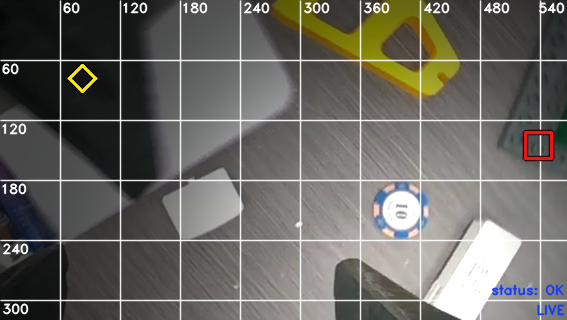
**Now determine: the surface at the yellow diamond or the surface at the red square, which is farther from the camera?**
The surface at the red square

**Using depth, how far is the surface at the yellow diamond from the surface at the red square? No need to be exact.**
Around 35 cm

